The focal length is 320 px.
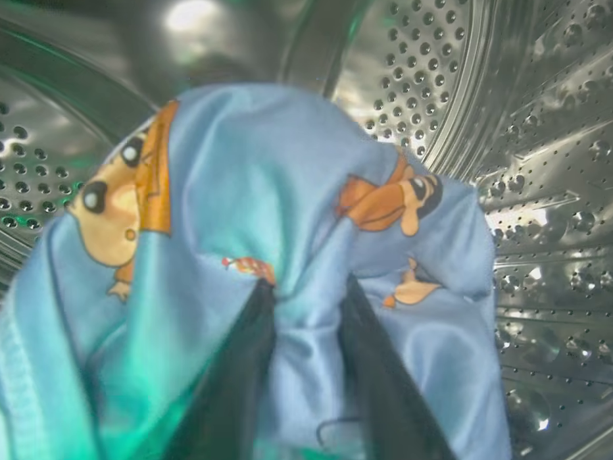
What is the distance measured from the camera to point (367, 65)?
236 mm

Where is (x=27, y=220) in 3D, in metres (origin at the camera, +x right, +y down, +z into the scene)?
(-0.196, -0.006, 0.225)

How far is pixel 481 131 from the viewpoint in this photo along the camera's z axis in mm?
261

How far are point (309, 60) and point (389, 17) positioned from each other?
2.64 inches

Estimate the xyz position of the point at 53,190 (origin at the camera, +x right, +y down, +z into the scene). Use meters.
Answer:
(-0.171, -0.027, 0.217)

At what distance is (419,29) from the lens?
0.231m

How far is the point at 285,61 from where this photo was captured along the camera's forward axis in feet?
0.692

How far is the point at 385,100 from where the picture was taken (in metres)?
0.255

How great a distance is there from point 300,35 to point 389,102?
90 millimetres

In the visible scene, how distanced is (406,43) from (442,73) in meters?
0.042

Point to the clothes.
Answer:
(264,193)

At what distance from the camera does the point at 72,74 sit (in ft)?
0.610

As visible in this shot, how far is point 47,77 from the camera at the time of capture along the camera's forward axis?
0.184 meters

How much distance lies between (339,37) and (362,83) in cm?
3.8

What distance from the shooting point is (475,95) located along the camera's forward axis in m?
0.256
